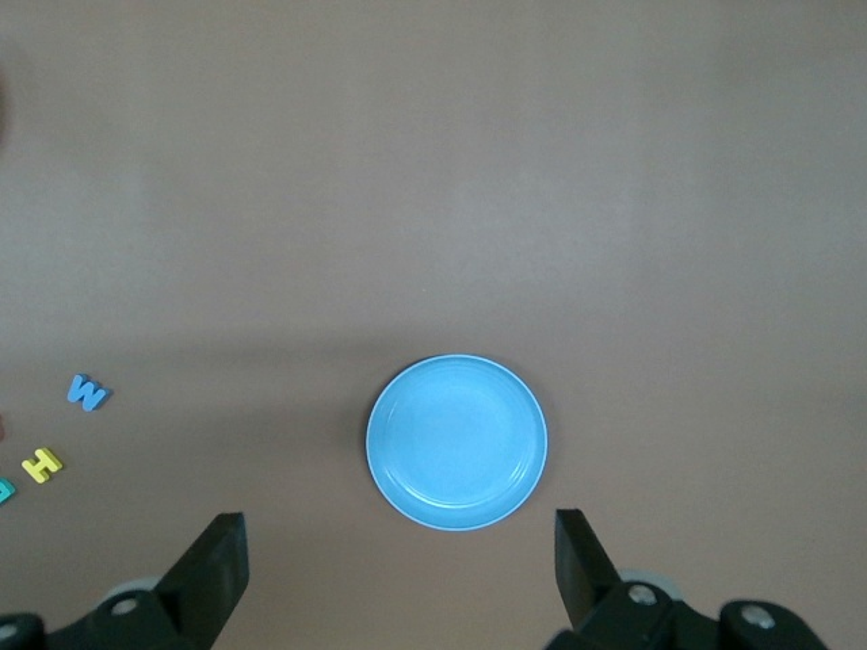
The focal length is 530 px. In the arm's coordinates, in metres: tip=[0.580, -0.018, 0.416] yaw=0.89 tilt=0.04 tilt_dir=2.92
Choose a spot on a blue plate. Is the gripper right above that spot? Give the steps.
Blue plate: pixel (455, 427)
Going straight down, the gripper lands at: (430, 350)
Offset right in the image ≈ 0.026 m
Offset up in the image ≈ -0.084 m
Image right, in the arm's axes = (cos(yaw), sin(yaw)) = (cos(0.89), sin(0.89)) = (0.629, 0.777)
Image up, in the arm's axes = (-sin(yaw), cos(yaw)) = (-0.777, 0.629)
Move = offset right * image right + offset up * image up = 0.026 * (0.629, 0.777) + (-0.084) * (-0.777, 0.629) = (0.082, -0.033) m
Target = tip + move = (0.580, -0.018) + (0.082, -0.033) = (0.662, -0.051) m
Distance to move = sqrt(0.082^2 + (-0.033)^2) = 0.088 m
Lined up (within 0.02 m)? 0.088 >= 0.02, so no
